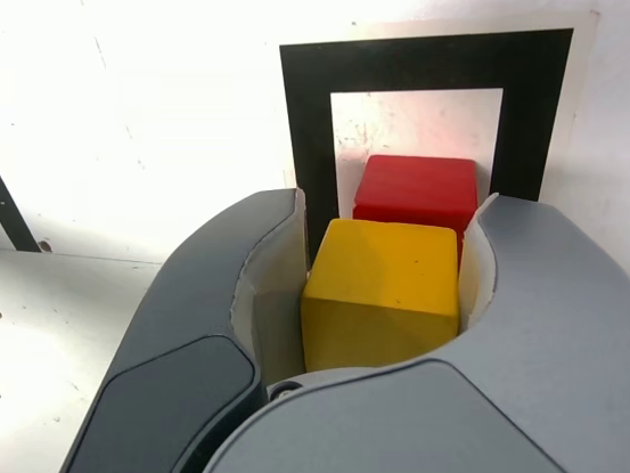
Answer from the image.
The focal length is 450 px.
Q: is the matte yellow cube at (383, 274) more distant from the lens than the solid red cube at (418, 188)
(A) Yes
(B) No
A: B
